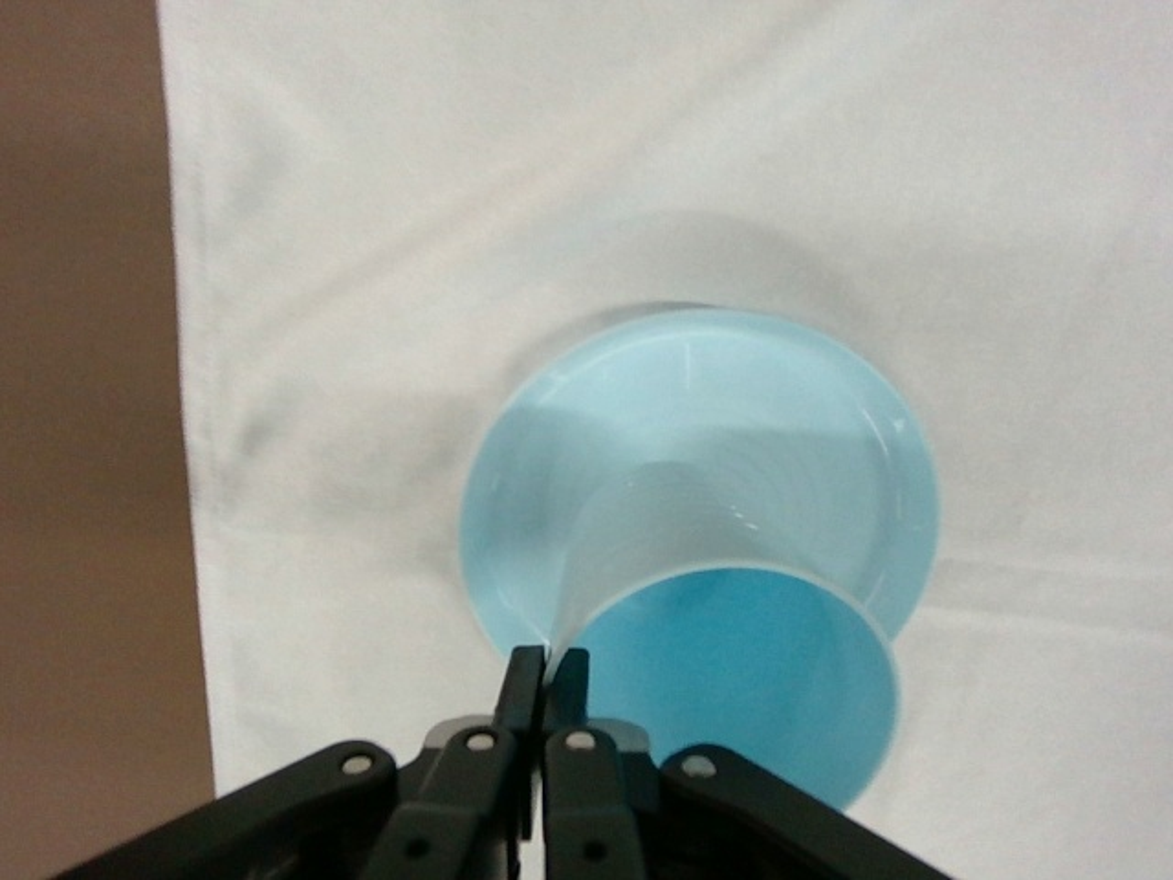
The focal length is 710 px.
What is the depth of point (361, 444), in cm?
28.1
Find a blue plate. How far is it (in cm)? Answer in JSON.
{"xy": [550, 461], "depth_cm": 27.9}
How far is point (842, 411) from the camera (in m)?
0.274
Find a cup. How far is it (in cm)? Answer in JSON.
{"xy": [750, 681], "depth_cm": 22.9}
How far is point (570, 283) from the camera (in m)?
0.260
